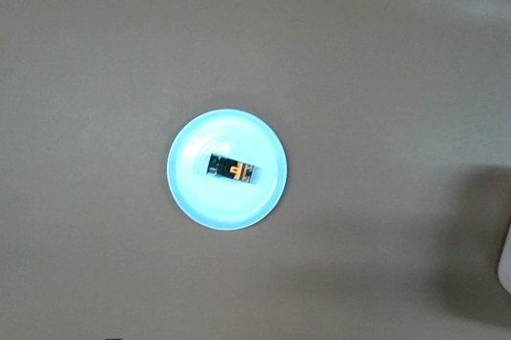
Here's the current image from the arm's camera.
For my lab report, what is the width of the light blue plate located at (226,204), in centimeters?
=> About 18.5cm
